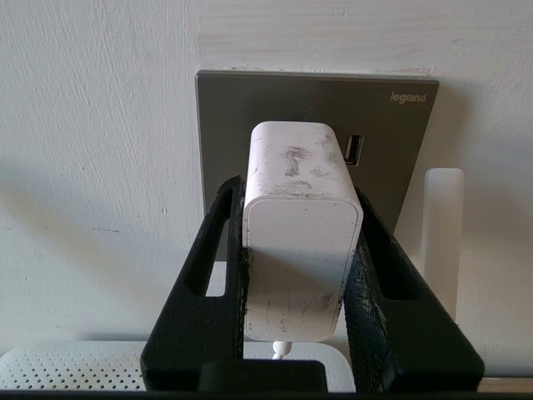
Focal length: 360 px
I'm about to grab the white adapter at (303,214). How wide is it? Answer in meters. It's about 0.03 meters across.
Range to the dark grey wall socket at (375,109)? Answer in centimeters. Looks like 14 centimeters.
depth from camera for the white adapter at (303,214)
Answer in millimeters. 93 millimeters from the camera.
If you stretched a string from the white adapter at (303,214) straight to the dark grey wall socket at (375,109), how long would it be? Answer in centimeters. It's about 7 centimeters.
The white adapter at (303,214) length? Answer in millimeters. Probably 74 millimeters.
